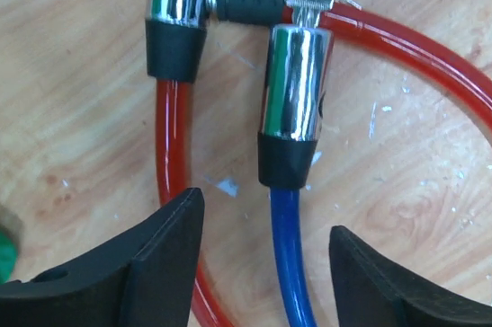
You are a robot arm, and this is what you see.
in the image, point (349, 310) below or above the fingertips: below
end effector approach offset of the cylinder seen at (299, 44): 4.3 cm
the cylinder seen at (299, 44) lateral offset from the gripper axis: right: 1.3 cm
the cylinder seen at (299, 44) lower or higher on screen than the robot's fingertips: higher
